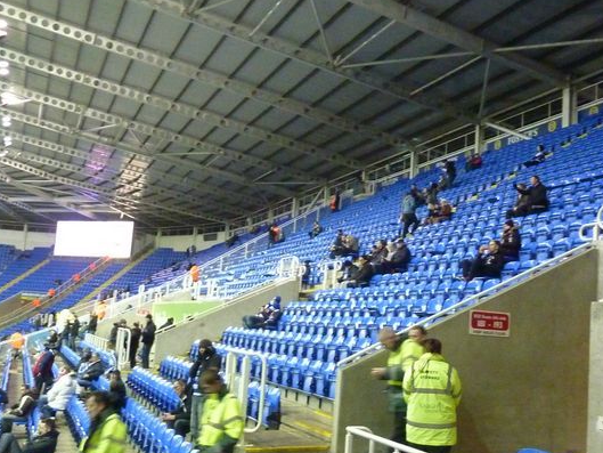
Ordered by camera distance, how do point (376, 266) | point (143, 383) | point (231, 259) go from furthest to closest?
1. point (231, 259)
2. point (376, 266)
3. point (143, 383)

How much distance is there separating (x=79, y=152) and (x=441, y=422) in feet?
77.3

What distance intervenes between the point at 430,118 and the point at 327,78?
4078 millimetres

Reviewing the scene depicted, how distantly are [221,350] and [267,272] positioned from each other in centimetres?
938

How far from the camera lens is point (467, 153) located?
19.0m

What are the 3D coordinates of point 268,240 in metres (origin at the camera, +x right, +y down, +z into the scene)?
(-1.48, 0.63, 26.86)

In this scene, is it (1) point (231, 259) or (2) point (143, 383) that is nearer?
(2) point (143, 383)

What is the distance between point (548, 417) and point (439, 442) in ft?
7.11

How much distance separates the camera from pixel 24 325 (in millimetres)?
29394

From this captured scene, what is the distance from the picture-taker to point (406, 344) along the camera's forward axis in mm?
5218

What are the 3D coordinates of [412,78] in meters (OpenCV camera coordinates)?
(3.00, -4.00, 16.27)

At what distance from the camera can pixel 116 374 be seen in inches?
316

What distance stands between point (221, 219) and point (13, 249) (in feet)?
47.5

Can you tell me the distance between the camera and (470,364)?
5.90 meters

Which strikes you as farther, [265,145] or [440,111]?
[265,145]

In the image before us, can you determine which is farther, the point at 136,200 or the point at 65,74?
the point at 136,200

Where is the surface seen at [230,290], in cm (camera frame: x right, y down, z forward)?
(-215, 195, 1813)

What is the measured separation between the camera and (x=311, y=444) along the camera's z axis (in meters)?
5.85

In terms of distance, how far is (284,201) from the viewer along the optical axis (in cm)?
2982

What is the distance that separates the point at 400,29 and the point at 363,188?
1059 centimetres

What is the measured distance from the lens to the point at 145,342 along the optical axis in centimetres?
1226

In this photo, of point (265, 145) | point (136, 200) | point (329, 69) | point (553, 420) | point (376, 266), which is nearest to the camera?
point (553, 420)

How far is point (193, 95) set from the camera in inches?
740
